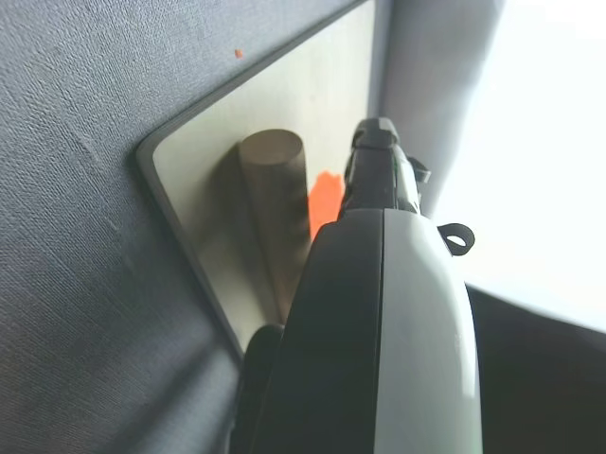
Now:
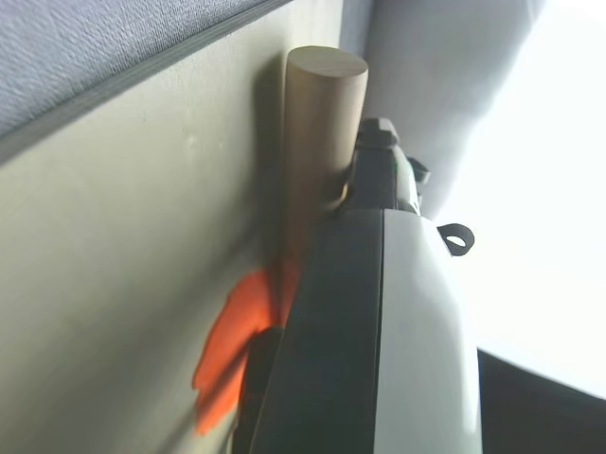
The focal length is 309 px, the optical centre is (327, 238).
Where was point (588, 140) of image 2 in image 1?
[559, 92]
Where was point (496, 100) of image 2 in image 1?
[484, 69]
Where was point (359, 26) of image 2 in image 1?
[382, 27]
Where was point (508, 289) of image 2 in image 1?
[520, 234]
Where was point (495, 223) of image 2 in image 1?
[499, 172]
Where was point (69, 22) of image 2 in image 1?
[291, 15]
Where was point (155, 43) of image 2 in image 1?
[307, 26]
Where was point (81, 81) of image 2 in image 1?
[291, 37]
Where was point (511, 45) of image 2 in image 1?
[489, 28]
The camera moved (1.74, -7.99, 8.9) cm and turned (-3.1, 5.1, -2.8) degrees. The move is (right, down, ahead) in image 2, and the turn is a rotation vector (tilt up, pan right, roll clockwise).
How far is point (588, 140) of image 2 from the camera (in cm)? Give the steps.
Same point in image 1: (559, 92)
Lens distortion: too large to triangulate
Depth by eye ≈ 22.9 cm
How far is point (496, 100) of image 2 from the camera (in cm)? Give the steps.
Same point in image 1: (484, 69)
Lens distortion: small
Without the rotation = (484, 69) rotated by (3.1, -5.1, 2.8) degrees = (463, 61)
Shift in y = 61 − 100 = -39 px
Pixels from centre = 61 − 238 = -177 px
Depth = (focal length × move down − pixels from centre × move ahead) ÷ shift = (309 × (-7.99) − (-177) × 8.9) ÷ (-39) = (-2468.91 − (-1575.3)) ÷ (-39) = -893.61 ÷ (-39) = 22.9 cm
